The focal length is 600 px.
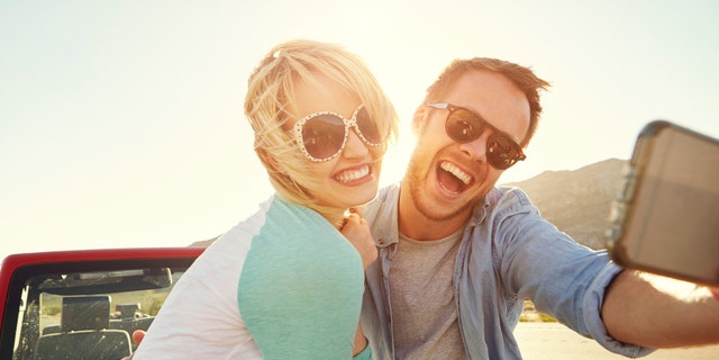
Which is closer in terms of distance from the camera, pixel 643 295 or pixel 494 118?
pixel 643 295

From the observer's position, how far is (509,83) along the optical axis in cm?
317

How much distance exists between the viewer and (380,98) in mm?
2418

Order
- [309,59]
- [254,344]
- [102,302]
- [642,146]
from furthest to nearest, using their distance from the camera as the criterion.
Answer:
[102,302]
[309,59]
[254,344]
[642,146]

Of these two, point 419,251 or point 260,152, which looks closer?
point 260,152

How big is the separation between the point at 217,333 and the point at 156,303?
1.69 metres

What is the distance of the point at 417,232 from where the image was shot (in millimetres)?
3025

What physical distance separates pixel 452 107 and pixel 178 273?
1811mm

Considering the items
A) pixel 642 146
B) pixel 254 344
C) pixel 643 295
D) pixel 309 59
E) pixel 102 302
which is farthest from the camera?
pixel 102 302

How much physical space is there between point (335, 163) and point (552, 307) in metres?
0.94

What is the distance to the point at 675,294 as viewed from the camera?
137 centimetres

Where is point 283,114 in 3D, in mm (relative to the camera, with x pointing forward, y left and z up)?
(2236, 284, 246)

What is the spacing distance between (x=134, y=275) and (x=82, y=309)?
1.03ft

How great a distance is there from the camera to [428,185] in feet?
10.2

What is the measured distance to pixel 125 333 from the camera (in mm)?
3277

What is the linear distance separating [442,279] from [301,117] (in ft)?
3.59

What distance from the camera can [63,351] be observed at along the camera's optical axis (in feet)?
10.2

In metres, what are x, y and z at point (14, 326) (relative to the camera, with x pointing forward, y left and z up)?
(3.04, 1.76, -0.75)

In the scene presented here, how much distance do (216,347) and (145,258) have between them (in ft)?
5.69

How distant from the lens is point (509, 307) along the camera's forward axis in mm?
2795

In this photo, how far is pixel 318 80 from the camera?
7.34 ft

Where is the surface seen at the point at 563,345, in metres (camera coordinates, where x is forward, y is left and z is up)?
(7.78, -2.66, -2.16)

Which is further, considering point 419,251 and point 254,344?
point 419,251
